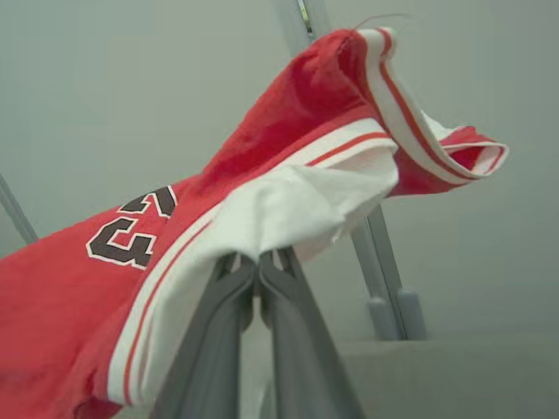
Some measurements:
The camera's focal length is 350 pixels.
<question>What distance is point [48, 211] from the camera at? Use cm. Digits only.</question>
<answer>72.7</answer>
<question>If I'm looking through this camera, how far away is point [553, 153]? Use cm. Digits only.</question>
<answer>45.2</answer>
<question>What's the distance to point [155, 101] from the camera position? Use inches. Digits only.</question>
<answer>20.9</answer>
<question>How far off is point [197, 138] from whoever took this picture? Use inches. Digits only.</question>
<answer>21.3</answer>
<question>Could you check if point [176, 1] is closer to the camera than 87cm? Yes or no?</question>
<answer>yes</answer>
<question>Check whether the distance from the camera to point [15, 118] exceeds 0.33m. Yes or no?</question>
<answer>yes</answer>
